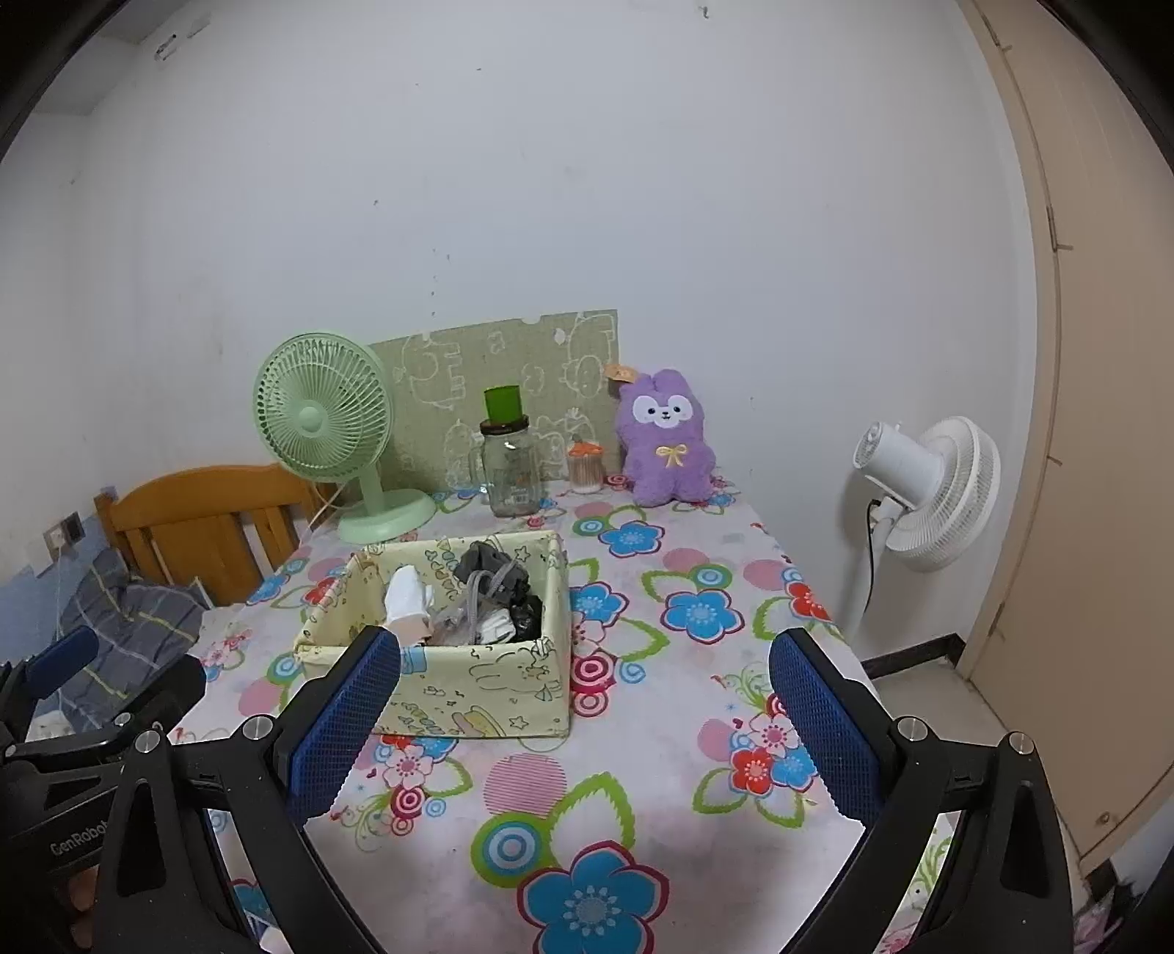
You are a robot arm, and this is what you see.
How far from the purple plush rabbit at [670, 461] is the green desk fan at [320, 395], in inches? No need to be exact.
19
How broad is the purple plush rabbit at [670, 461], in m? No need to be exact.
0.12
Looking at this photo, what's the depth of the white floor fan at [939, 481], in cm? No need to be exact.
58
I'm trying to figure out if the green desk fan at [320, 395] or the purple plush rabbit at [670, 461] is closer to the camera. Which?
green desk fan
